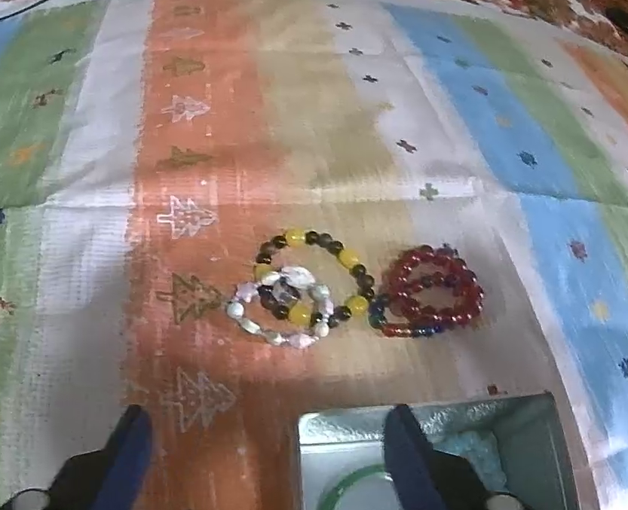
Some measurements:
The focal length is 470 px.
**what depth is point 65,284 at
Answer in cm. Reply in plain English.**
The range from the camera to point 65,284 is 27.2 cm.

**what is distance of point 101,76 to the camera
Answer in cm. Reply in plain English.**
Relative to the camera, point 101,76 sits at a depth of 41.1 cm.

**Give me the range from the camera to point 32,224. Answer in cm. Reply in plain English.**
From the viewpoint of this photo, point 32,224 is 29.2 cm away.

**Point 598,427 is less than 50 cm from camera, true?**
yes

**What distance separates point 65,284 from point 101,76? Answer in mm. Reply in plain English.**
Measured in 3D, the distance from point 65,284 to point 101,76 is 250 mm.

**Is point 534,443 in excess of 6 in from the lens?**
yes

